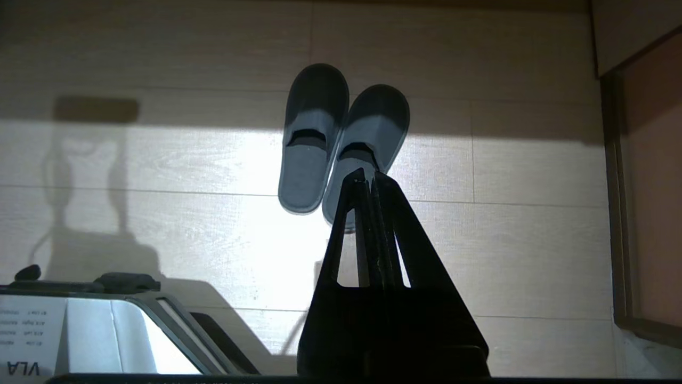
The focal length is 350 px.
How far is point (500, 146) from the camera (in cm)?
64.0
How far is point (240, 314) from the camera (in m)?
0.587
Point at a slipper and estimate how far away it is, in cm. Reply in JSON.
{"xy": [318, 94], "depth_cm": 59.1}
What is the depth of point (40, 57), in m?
0.645
